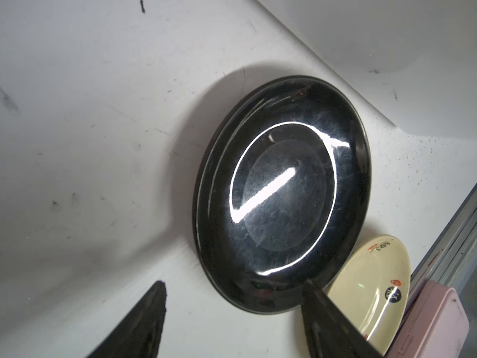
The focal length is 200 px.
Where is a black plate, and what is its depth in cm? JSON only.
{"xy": [283, 185], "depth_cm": 14.2}
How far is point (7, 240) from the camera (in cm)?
8.6
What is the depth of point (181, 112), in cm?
10.9
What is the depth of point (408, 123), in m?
0.17
